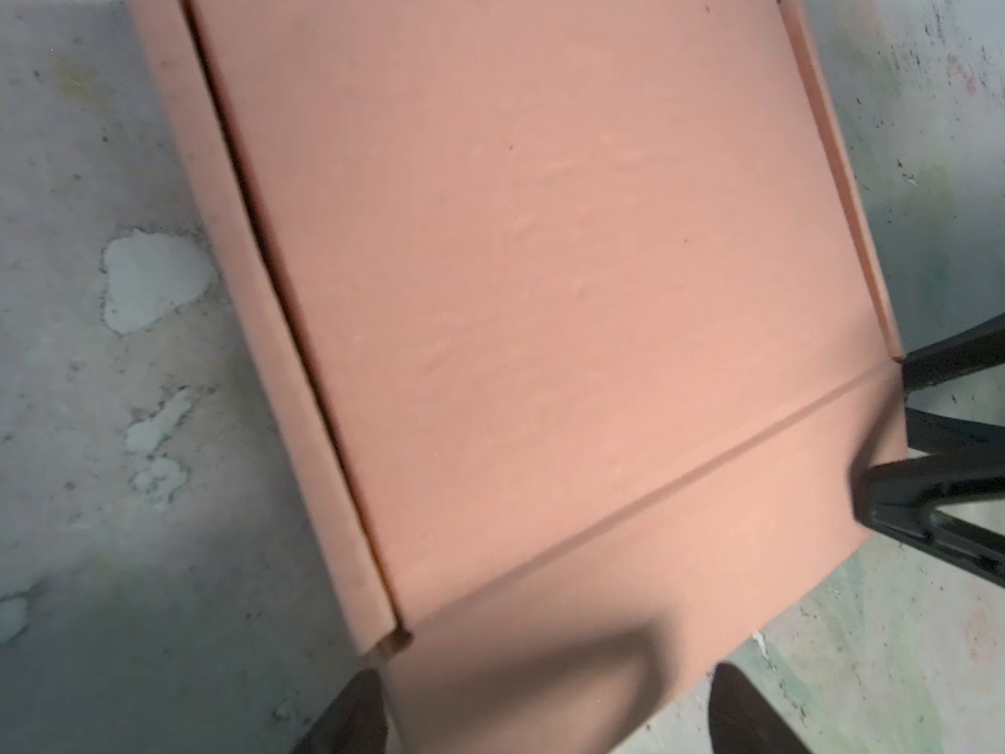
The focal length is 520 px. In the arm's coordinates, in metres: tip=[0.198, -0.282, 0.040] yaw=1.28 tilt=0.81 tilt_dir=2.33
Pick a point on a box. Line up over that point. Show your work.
Box: pixel (524, 185)
Spot straight below the gripper: (538, 691)
Offset right in the image ≈ -0.008 m
Offset up in the image ≈ 0.089 m
Image right, in the arm's axes = (cos(yaw), sin(yaw)) = (cos(1.28), sin(1.28)) = (0.287, 0.958)
Image up, in the arm's axes = (-sin(yaw), cos(yaw)) = (-0.958, 0.287)
Move = offset right × image right + offset up × image up = -0.008 × (0.287, 0.958) + 0.089 × (-0.958, 0.287) = (-0.088, 0.018) m
Target = tip + move = (0.198, -0.282) + (-0.088, 0.018) = (0.110, -0.264) m
Length of the move = √((-0.088)² + 0.018²) = 0.090 m
Lined up to begin with (within 0.02 m)? 0.090 ≥ 0.02, so no
